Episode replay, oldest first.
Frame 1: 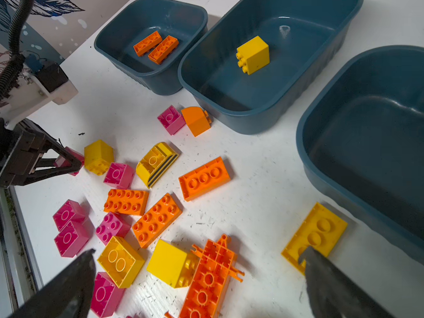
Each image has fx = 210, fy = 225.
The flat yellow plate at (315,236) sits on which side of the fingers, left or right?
That's right.
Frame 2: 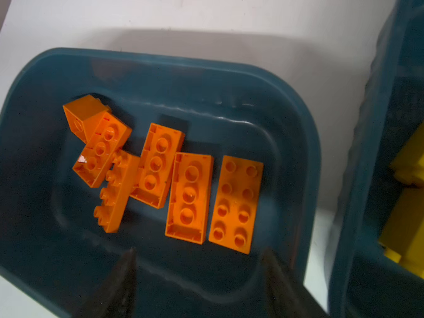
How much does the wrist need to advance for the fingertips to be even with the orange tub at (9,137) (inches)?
Roughly 4.2 inches.
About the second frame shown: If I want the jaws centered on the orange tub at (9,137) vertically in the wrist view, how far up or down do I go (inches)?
Looks like 0.2 inches up.
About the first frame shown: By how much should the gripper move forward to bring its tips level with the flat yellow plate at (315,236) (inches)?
It's 3.2 inches.
